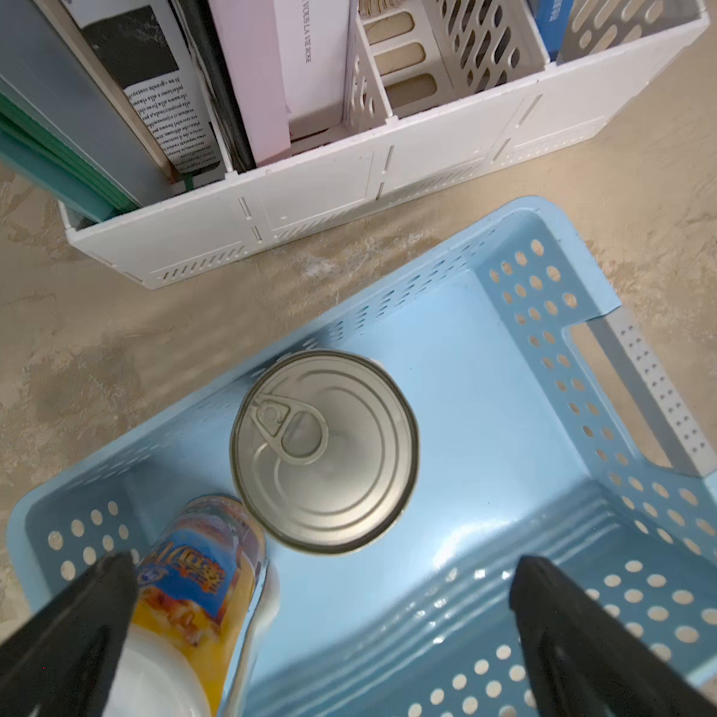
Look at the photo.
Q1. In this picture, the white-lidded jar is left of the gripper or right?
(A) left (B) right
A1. A

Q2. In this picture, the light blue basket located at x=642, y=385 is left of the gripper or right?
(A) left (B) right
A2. B

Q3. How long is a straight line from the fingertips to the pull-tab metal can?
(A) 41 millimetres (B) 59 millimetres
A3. B

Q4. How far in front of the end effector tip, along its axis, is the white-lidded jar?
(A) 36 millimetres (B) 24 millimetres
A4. A

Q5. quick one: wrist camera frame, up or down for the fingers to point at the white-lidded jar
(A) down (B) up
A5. A

